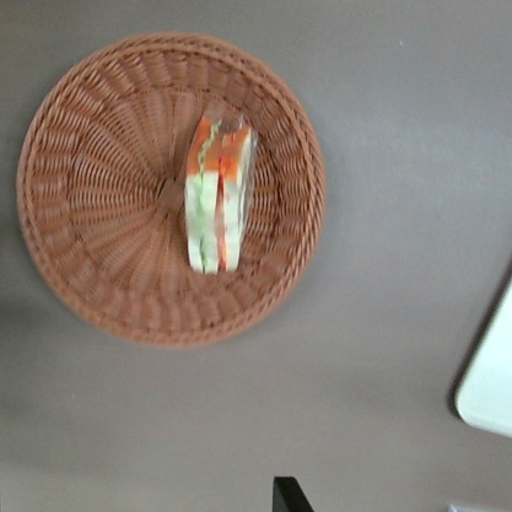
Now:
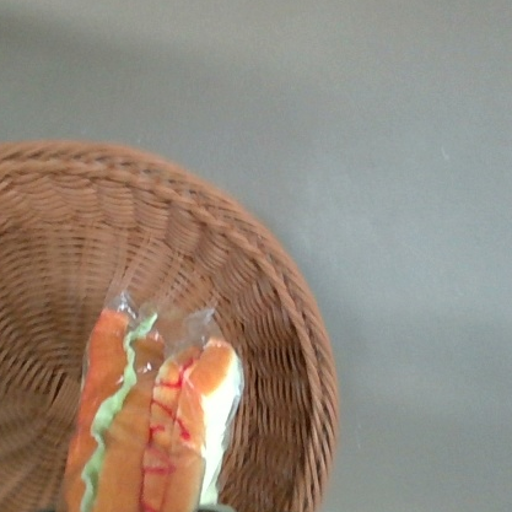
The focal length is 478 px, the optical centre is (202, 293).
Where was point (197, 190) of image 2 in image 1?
[245, 60]
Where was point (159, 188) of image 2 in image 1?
[224, 59]
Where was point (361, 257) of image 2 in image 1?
[345, 111]
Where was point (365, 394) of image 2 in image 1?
[346, 201]
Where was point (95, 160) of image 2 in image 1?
[188, 43]
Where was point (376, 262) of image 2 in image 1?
[354, 114]
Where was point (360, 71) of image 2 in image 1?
out of view
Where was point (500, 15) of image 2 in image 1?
out of view
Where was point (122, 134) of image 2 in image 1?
[197, 32]
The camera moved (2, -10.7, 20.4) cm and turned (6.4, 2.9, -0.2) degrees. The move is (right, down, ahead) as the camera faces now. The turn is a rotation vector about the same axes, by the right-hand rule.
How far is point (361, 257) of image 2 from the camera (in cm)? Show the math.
In image 1: (345, 111)
Lens distortion: small
Without the rotation = (345, 111) rotated by (-6.4, -2.9, 0.2) degrees = (315, 172)
Shift in y = 172 - 257 = -85 px
Pixels from centre = 172 - 293 = -121 px
Depth = (focal length * move down - pixels from centre * move ahead) / shift = (478 * (-10.7) - (-121) * 20.4) / (-85) = (-5114.6 - (-2468.4)) / (-85) = -2646.2 / (-85) = 31.1 cm
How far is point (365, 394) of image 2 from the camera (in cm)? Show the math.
In image 1: (346, 201)
Lens distortion: small
Without the rotation = (346, 201) rotated by (-6.4, -2.9, 0.2) degrees = (318, 257)
Shift in y = 257 - 394 = -137 px
Pixels from centre = 257 - 293 = -36 px
Depth = (focal length * move down - pixels from centre * move ahead) / shift = (478 * (-10.7) - (-36) * 20.4) / (-137) = (-5114.6 - (-734.4)) / (-137) = -4380.2 / (-137) = 32.0 cm
